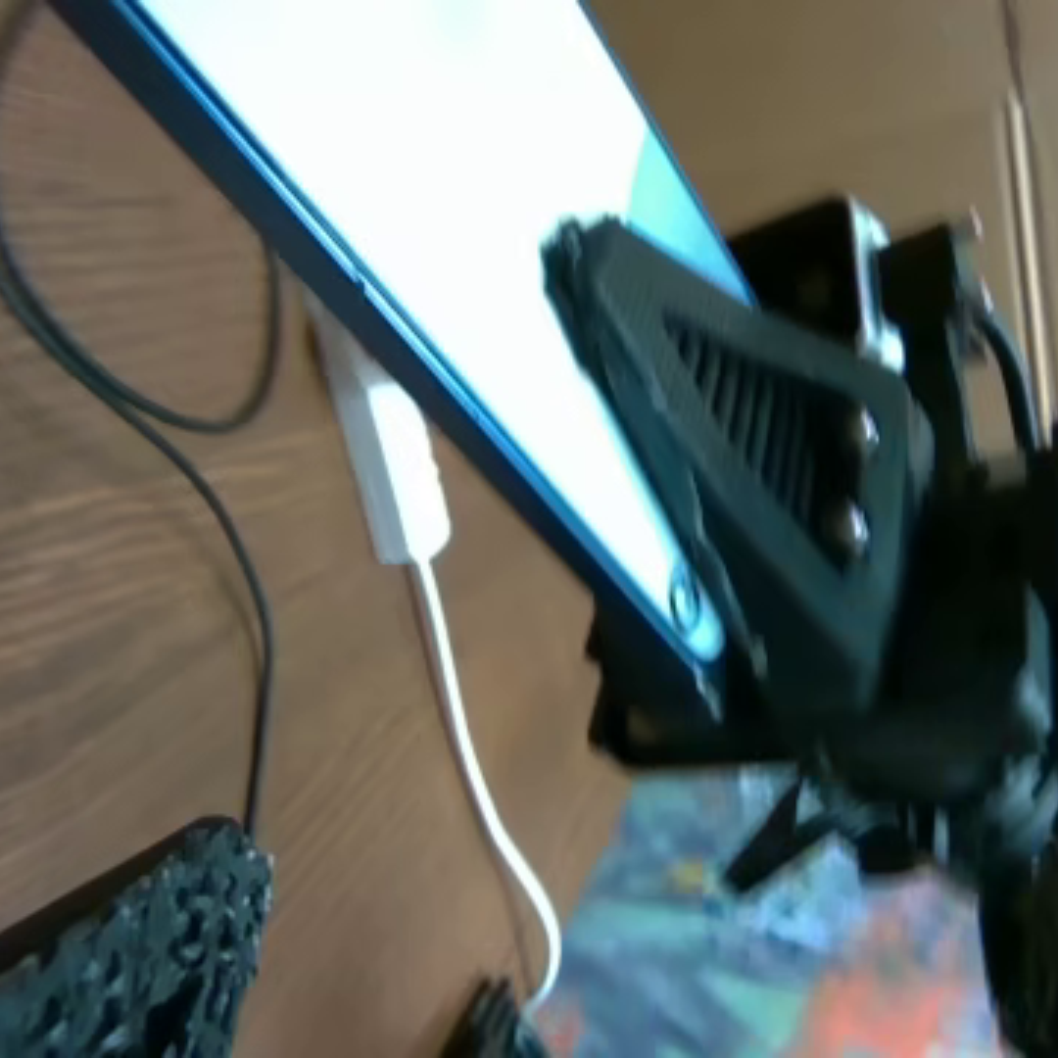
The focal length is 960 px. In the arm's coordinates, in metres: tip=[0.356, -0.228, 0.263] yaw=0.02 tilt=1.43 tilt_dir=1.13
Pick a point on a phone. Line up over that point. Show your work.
Phone: pixel (409, 130)
Spot straight below the gripper: left of the picture
Error right in the picture ~ -0.042 m (as if seen from straight overhead; perspective puts the point's pixel right of the landing spot)
Error up in the picture ~ 0.074 m
Picture right, in the arm's axes = (cos(yaw), sin(yaw)) = (cos(0.02), sin(0.02)) = (1.000, 0.020)
Picture up, in the arm's axes = (-sin(yaw), cos(yaw)) = (-0.020, 1.000)
Move = error right * picture right + error up * picture up = -0.042 * (1.000, 0.020) + 0.074 * (-0.020, 1.000) = (-0.043, 0.073) m
New position = tip + move = (0.356, -0.228) + (-0.043, 0.073) = (0.313, -0.155) m
Distance to move = sqrt((-0.043)**2 + 0.073**2) = 0.085 m
Lined up to begin with (within 0.02 m)? 0.085 >= 0.02, so no
